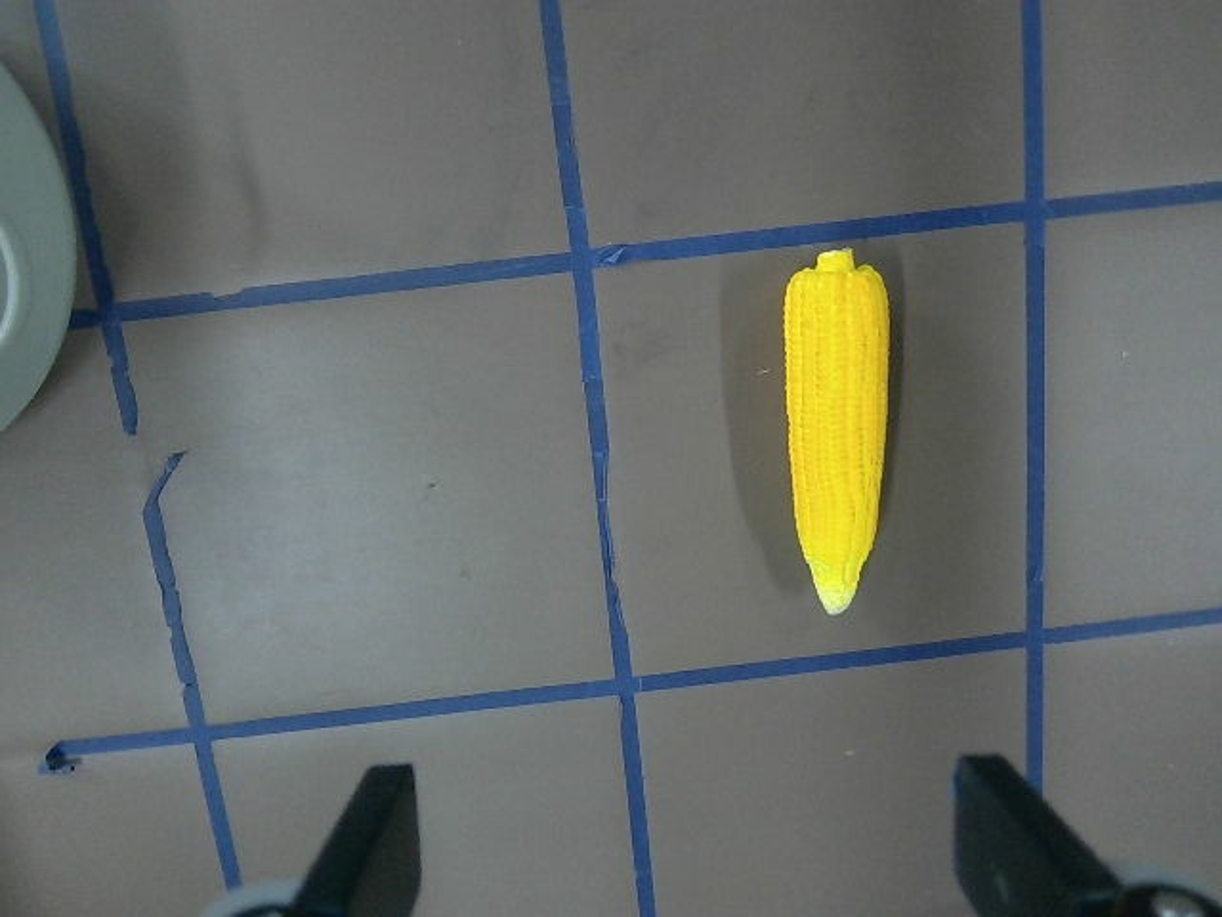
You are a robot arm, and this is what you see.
physical length of the corn at x=833, y=297: 0.19m
the corn at x=833, y=297 width across: 0.05m
